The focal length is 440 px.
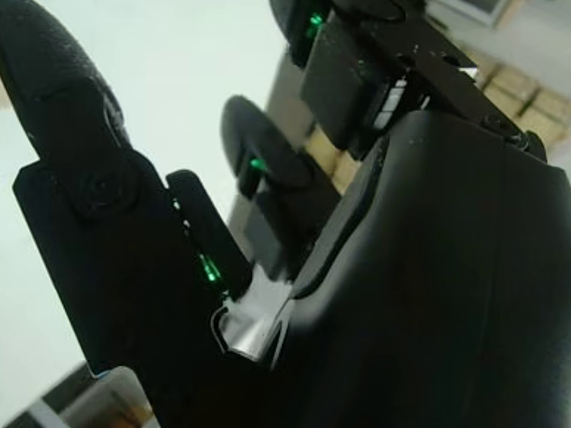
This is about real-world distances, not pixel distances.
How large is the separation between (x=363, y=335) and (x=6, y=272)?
14.36 inches

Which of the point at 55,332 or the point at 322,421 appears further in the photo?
the point at 55,332

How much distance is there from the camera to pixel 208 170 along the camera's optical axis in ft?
1.698

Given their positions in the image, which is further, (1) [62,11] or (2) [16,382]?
(2) [16,382]

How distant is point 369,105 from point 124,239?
0.060 metres

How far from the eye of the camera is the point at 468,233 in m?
0.063

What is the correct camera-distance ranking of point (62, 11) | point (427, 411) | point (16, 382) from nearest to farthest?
point (427, 411) < point (62, 11) < point (16, 382)

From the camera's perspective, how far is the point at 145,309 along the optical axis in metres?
0.069

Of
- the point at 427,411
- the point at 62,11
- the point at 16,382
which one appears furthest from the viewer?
the point at 16,382

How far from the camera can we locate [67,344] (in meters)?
0.478

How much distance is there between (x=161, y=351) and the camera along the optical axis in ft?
0.222

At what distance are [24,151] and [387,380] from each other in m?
0.307

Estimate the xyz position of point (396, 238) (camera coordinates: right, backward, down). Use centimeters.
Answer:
(1.5, -6.1, 0.3)

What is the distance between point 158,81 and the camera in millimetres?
357

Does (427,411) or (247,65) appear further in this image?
(247,65)

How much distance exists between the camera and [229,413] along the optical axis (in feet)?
0.216

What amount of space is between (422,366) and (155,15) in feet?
1.069

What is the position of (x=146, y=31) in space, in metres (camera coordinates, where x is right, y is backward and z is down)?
(-0.100, -0.316, -0.131)

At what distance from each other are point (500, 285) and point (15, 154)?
0.307m

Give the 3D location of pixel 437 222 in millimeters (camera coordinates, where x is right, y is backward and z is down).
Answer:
(21, -63, 1)

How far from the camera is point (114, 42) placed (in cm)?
29.6

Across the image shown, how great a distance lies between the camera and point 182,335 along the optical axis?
0.069 m

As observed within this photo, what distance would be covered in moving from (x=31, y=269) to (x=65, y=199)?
341mm
